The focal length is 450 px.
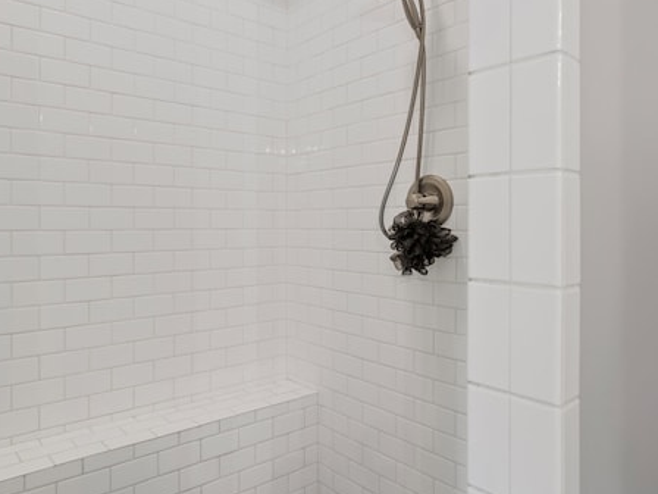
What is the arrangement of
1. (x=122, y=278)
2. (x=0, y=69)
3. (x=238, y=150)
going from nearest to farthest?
(x=0, y=69) → (x=122, y=278) → (x=238, y=150)

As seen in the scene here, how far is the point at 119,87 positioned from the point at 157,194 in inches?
15.9

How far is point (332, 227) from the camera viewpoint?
184cm

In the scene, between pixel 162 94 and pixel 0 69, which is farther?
pixel 162 94

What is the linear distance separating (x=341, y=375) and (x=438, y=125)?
101 centimetres

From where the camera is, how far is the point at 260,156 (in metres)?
1.97

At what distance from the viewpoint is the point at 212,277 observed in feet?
6.00

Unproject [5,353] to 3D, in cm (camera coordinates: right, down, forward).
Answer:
(-102, 33, 135)

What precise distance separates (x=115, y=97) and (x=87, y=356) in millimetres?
917

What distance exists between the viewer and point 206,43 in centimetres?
178

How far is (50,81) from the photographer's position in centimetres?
141

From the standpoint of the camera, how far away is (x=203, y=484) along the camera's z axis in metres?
1.58

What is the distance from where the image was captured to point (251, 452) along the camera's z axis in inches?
67.3

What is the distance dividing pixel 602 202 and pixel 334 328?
4.33 ft

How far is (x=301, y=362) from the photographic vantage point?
199 cm

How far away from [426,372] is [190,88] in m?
1.37

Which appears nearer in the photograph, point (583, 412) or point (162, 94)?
point (583, 412)

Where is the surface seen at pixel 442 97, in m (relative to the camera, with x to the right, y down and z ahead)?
(0.36, -0.48, 1.47)

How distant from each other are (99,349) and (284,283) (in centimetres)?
81

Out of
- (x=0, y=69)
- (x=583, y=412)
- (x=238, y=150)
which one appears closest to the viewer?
(x=583, y=412)

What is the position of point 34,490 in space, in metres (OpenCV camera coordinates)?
(-0.83, 0.69, 1.23)

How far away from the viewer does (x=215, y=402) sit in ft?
5.74

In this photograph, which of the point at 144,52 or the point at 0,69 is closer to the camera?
the point at 0,69
